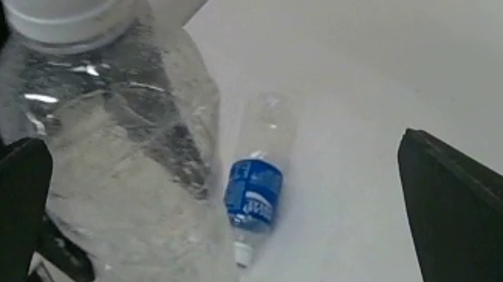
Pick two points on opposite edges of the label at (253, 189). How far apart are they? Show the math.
Real size ~ 7.1 cm
Edges: (247, 222), (259, 160)
Apparent size = sqrt((259 - 247)**2 + (222 - 160)**2) = 63 px
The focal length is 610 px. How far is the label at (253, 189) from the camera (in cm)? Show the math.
Distance = focal length * real size / apparent size = 610 * 7.1 / 63 = 68.7 cm
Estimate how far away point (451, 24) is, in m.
0.760
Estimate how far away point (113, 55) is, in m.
0.162
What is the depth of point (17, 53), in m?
0.162
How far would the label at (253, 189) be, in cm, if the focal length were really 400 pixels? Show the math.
Distance = focal length * real size / apparent size = 400 * 7.1 / 63 = 45.1 cm
